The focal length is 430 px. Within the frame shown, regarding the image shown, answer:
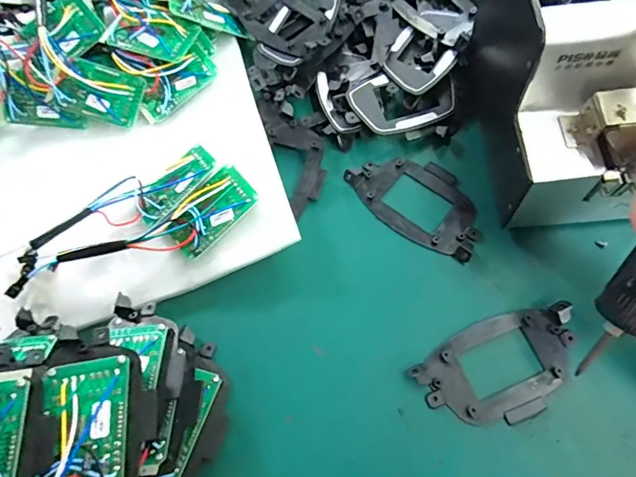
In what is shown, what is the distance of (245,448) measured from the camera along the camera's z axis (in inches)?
12.18

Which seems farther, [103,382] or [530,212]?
[530,212]

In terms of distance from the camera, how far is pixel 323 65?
0.42 meters

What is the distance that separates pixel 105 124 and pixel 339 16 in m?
0.25

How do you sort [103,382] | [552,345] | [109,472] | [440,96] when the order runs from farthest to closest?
[440,96] > [552,345] > [103,382] > [109,472]

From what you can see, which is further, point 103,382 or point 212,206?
point 212,206

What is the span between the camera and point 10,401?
259 mm

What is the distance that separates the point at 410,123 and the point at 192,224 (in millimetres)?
206

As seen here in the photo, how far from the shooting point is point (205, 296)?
0.35 m

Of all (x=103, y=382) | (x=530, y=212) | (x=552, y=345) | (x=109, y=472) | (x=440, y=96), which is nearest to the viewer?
(x=109, y=472)

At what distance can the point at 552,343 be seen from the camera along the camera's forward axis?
302 mm

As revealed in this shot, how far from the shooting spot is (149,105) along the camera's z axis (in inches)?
16.53

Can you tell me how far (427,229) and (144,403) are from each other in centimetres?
23.7

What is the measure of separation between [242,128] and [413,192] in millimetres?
160

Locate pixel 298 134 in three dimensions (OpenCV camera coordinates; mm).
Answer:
(-16, -94, 391)

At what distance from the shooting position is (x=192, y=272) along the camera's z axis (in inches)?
13.66

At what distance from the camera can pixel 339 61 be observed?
0.42 m

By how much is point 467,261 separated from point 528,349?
7.8 cm

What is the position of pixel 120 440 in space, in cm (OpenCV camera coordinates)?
(-11.2, 11.5, 25.8)

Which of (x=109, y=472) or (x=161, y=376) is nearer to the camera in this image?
(x=109, y=472)

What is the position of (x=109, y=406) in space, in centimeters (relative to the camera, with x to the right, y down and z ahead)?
(-12.3, 10.0, 26.9)

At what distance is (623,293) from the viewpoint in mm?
226

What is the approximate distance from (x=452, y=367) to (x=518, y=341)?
0.05 meters
